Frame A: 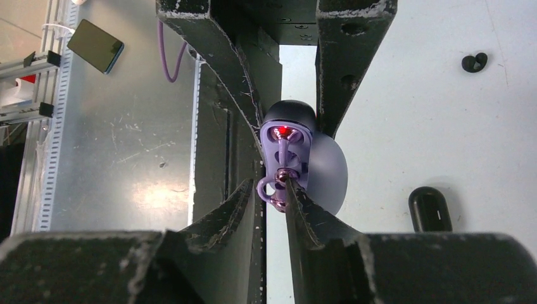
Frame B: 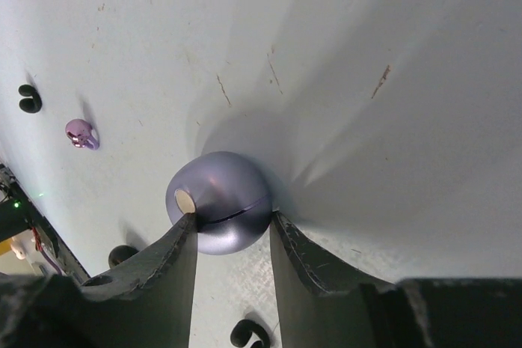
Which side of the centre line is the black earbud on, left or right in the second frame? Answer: left
